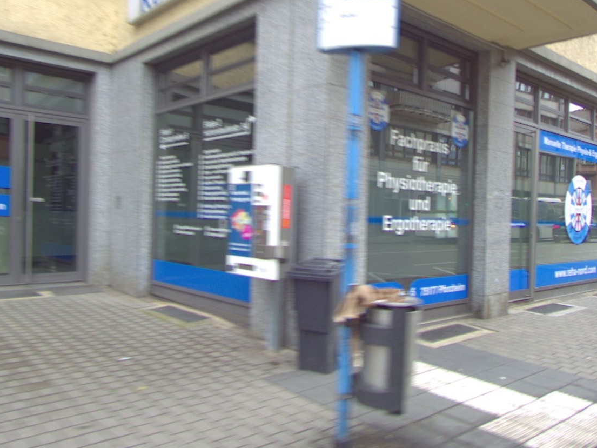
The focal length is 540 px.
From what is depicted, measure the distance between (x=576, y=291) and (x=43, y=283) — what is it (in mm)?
8890

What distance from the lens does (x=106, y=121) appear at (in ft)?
28.4

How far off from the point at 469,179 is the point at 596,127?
14.1ft

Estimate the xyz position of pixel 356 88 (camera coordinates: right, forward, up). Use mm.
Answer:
(340, 3164, 765)

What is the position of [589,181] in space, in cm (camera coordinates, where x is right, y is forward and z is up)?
(518, 983, 74)

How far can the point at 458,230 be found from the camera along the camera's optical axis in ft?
22.9

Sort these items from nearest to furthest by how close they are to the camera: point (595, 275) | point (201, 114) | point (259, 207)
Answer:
point (259, 207) < point (595, 275) < point (201, 114)

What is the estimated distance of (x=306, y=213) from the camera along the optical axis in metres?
5.27

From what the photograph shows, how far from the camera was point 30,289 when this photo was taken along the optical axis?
7.92 metres

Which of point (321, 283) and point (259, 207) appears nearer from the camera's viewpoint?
point (321, 283)

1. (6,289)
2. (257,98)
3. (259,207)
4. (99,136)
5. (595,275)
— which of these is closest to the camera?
(259,207)

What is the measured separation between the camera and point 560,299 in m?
8.85

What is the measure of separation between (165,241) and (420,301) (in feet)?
13.0

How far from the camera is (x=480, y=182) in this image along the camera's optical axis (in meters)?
7.17

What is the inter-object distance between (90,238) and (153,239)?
1393 millimetres

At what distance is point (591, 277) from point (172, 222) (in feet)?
24.7

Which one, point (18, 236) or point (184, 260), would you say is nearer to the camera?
point (184, 260)

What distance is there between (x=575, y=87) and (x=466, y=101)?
333 centimetres

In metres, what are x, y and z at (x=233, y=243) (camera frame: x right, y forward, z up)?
(-0.64, 5.19, -0.18)

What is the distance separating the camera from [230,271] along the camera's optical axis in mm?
5308

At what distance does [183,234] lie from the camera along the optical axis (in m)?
7.39

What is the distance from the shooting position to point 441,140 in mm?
6591

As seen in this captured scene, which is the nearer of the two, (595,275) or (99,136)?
(99,136)
